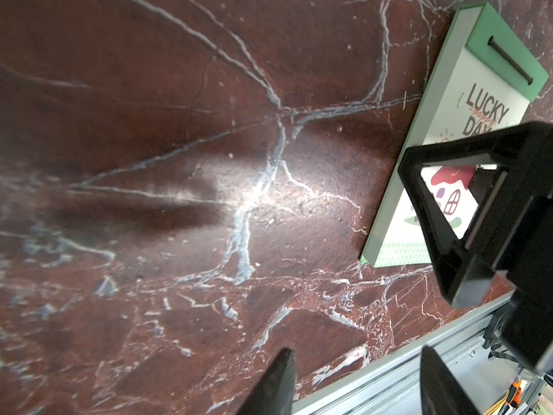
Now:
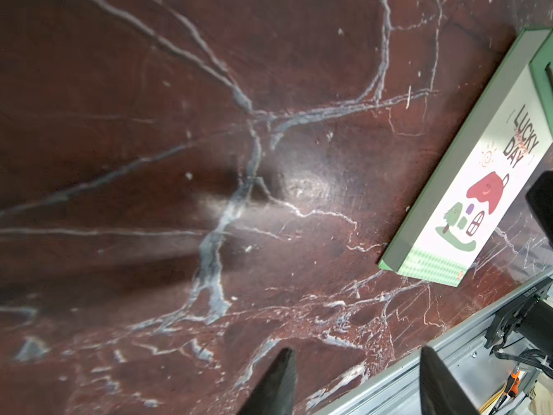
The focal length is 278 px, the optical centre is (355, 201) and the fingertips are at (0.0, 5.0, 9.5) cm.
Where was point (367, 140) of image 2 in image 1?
[369, 135]
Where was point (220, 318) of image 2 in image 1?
[245, 281]
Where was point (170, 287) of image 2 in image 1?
[209, 248]
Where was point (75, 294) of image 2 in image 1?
[142, 244]
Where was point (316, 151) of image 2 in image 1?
[328, 142]
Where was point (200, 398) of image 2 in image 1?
[224, 355]
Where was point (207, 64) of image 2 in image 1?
[250, 70]
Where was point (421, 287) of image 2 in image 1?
[418, 276]
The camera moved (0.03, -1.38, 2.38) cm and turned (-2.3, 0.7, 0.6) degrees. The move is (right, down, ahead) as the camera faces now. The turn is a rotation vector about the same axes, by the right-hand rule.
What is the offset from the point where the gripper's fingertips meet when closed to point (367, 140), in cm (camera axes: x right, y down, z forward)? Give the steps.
Same point in image 1: (369, 135)
Lens distortion: small
With the camera's turn undone = (369, 135) rotated by (2.3, -0.7, -0.6) degrees = (365, 123)
Parallax in y = 123 − 140 = -17 px
Pixels from centre = 123 − 201 = -78 px
Depth = (focal length × move down − pixels from centre × move ahead) / parallax = (278 × (-1.38) − (-78) × 2.38) / (-17) = (-383.64 − (-185.64)) / (-17) = -198 / (-17) = 11.6 cm
Right of the camera = (x − centre x) × depth / focal length = (367 − 355) × 11.6 / 278 = 0.5 cm
Down from the camera = (y − centre y) × depth / focal length = (140 − 201) × 11.6 / 278 = -2.5 cm
Offset = (right, down, depth) − fingertips = (0.5, -2.5, 11.6) − (0.0, 5.0, 9.5) = (0.5, -7.5, 2.1) cm
Would the fingertips close on that exact spot? no
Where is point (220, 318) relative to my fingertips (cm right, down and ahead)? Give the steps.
Same point in image 1: (245, 281)
Lens distortion: small
With the camera's turn undone = (245, 281) rotated by (2.3, -0.7, -0.6) degrees = (243, 271)
Parallax in y = 271 − 318 = -47 px
Pixels from centre = 271 − 201 = 70 px
Depth = (focal length × move down − pixels from centre × move ahead) / parallax = (278 × (-1.38) − 70 × 2.38) / (-47) = (-383.64 − 166.6) / (-47) = -550.24 / (-47) = 11.7 cm
Right of the camera ≈ -5.7 cm
Down from the camera ≈ 4.6 cm
Offset = (right, down, depth) − fingertips = (-5.7, 4.6, 11.7) − (0.0, 5.0, 9.5) = (-5.7, -0.4, 2.2) cm
Would the fingertips close on that exact spot? no
